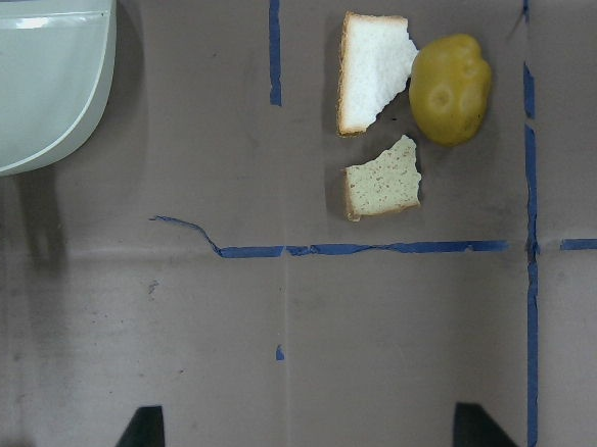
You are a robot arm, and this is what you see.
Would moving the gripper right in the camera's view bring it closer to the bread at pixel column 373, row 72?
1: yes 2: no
1
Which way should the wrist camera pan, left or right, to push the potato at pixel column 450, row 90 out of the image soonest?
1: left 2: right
1
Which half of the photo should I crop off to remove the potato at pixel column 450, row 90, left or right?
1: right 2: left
1
